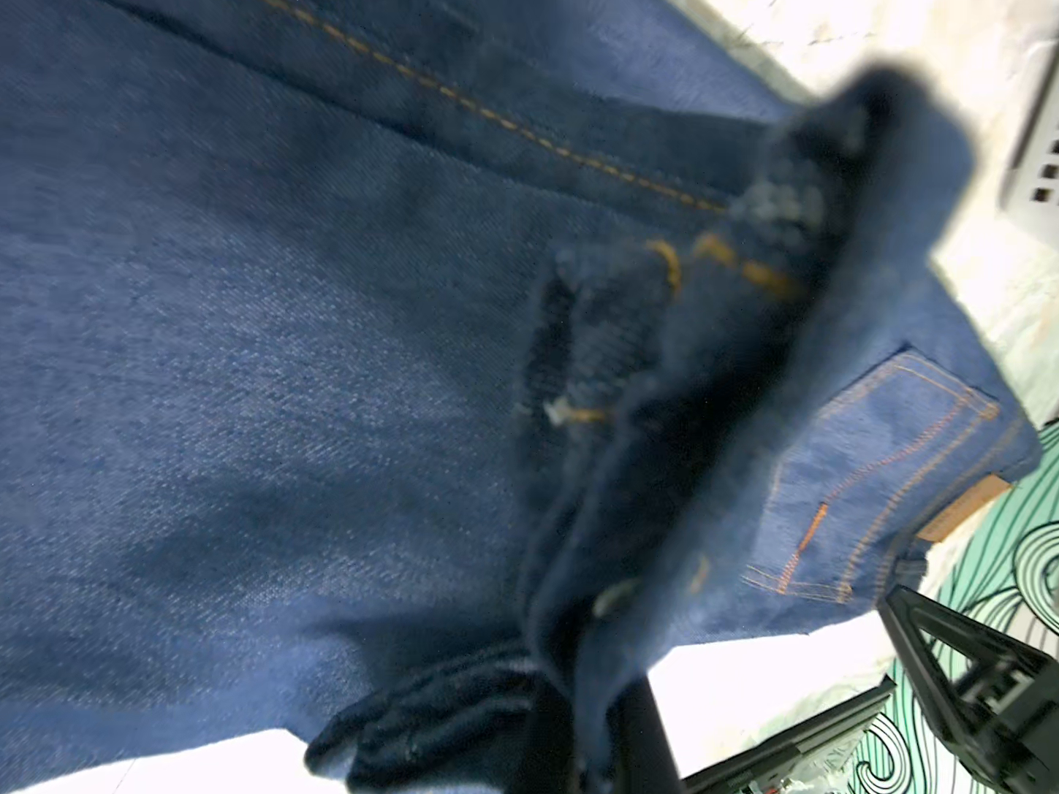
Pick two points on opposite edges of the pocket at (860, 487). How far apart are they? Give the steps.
True span ≈ 15.6 cm
Endpoints: (770, 592), (956, 377)
Span in pixels = √((956 − 770)² + (592 − 377)²) = 284 px
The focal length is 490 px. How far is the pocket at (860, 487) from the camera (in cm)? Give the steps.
Depth = focal length × true span / span in pixels = 490 × 15.6 / 284 = 26.9 cm
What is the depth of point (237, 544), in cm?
12.2
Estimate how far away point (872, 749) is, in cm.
63.8
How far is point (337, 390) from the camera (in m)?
0.12
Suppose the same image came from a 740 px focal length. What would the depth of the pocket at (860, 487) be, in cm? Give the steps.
Depth = focal length × true span / span in pixels = 740 × 15.6 / 284 = 40.6 cm
